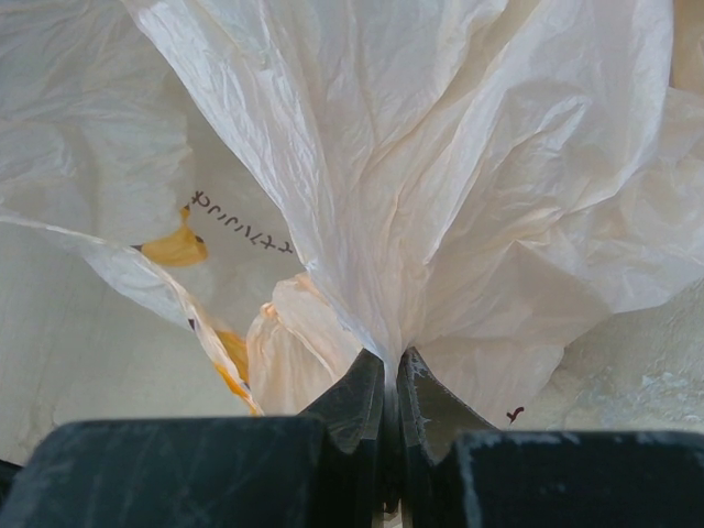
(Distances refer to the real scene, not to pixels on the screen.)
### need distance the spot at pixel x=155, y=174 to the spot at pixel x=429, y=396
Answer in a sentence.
As the crow flies, the spot at pixel x=155, y=174 to the spot at pixel x=429, y=396 is 0.215 m.

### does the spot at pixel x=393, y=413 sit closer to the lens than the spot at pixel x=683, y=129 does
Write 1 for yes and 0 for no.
1

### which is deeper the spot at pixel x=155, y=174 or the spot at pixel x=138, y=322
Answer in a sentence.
Between the spot at pixel x=155, y=174 and the spot at pixel x=138, y=322, the more distant from the lens is the spot at pixel x=138, y=322.

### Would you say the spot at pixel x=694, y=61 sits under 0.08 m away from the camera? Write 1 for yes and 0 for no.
0

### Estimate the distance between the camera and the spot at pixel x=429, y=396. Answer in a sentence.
In this image, the depth of the spot at pixel x=429, y=396 is roughly 0.093 m.

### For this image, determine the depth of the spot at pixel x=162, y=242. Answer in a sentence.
From where the picture was taken, the spot at pixel x=162, y=242 is about 0.248 m away.

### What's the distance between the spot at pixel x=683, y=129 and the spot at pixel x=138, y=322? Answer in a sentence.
The spot at pixel x=138, y=322 lies at a distance from the spot at pixel x=683, y=129 of about 0.351 m.

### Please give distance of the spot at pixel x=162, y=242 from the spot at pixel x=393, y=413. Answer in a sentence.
Measured in 3D, the distance from the spot at pixel x=162, y=242 to the spot at pixel x=393, y=413 is 0.192 m.

